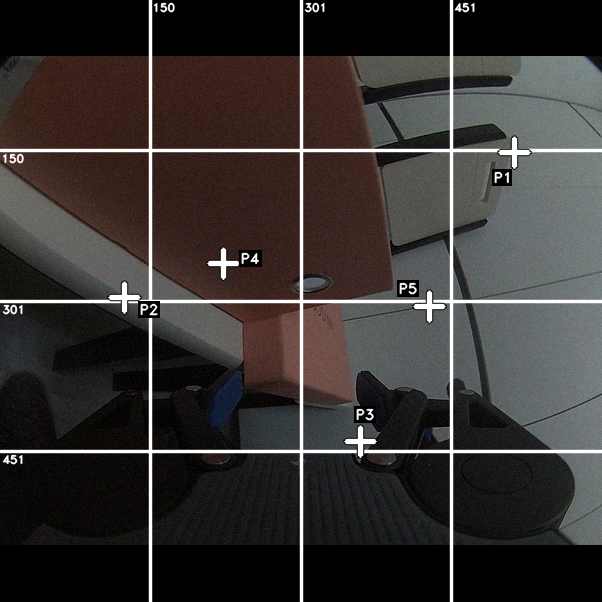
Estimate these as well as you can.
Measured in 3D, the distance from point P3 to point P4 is 66.7 cm.
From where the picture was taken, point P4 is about 13.8 cm away.
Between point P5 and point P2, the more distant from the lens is point P5.
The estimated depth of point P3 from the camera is 66.2 cm.
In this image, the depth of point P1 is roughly 74.8 cm.
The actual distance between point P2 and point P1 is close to 130.0 cm.
